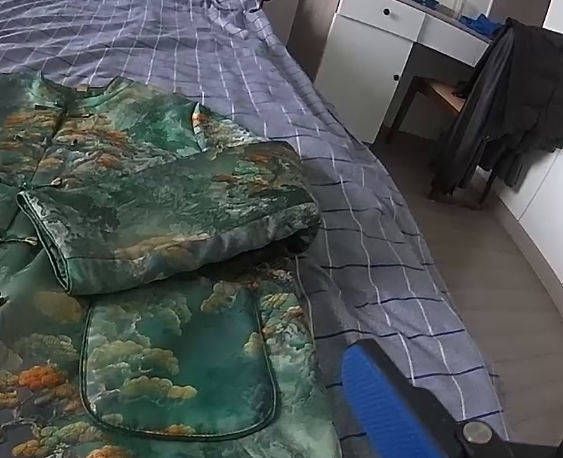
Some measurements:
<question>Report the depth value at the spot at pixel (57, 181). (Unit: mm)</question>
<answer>405 mm, roughly.</answer>
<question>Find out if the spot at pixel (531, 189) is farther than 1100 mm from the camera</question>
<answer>yes</answer>
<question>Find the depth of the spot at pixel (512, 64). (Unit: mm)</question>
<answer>It's about 1550 mm away.</answer>
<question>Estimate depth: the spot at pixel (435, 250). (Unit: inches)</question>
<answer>65.8 in from the camera.</answer>
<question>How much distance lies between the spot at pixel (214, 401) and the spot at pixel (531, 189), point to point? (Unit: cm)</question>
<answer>It's about 220.0 cm.</answer>
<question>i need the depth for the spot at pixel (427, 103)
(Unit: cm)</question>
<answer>Roughly 239.7 cm.</answer>
